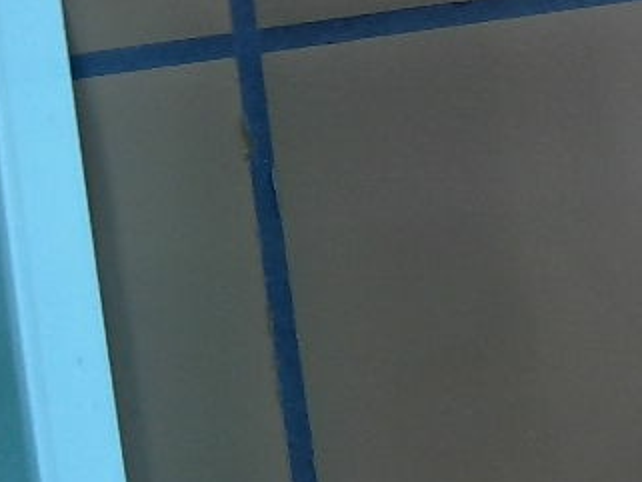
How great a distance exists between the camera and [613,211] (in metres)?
0.369

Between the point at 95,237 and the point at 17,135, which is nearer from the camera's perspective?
the point at 17,135

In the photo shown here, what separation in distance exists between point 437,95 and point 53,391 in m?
0.183

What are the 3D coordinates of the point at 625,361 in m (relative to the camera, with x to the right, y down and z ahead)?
(0.123, 0.049, 0.367)

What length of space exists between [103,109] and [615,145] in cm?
20.9

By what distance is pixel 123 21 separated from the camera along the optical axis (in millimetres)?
384

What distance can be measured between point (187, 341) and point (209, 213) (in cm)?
5.2

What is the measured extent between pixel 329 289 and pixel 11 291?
5.27 inches

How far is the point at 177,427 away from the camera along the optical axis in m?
0.379

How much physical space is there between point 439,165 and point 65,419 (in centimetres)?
16.9

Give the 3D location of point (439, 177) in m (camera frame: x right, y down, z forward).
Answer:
(0.048, -0.026, 0.374)

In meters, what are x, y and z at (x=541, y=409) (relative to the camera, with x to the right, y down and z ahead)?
(0.089, 0.068, 0.369)

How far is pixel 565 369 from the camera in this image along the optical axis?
369mm

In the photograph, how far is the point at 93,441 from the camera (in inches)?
13.35

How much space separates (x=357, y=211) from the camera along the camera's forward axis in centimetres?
37.6

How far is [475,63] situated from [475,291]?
94 millimetres

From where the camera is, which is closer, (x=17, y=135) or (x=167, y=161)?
(x=17, y=135)

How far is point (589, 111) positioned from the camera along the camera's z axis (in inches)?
14.57

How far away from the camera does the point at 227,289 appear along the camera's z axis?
14.91 inches

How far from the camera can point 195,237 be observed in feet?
1.247

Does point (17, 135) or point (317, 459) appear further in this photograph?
point (317, 459)
